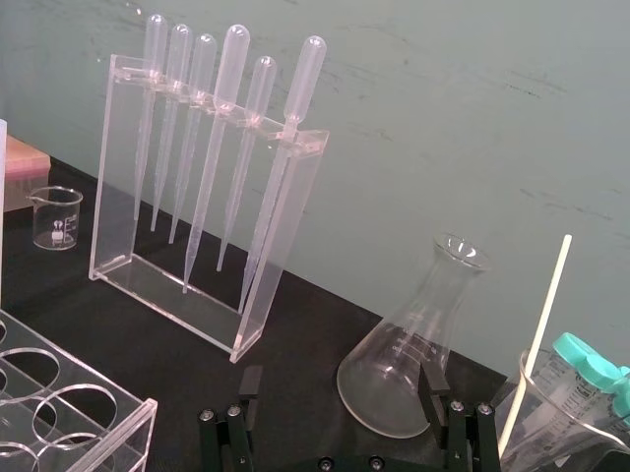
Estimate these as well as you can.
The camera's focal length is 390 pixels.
Roughly how far is the spot at <187, 324> from the spot at <198, 205> in the actual scene? I need it in cm. Leave out the unit.
10.6
Given the thin pale stick and the spot at <105, 385>, return the one closer to the camera.
spot at <105, 385>
Please give distance of the spot at <242, 348> from the spot at <186, 325>. I need it in cm. Leave out the unit.
5.2
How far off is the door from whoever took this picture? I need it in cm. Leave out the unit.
not in the image
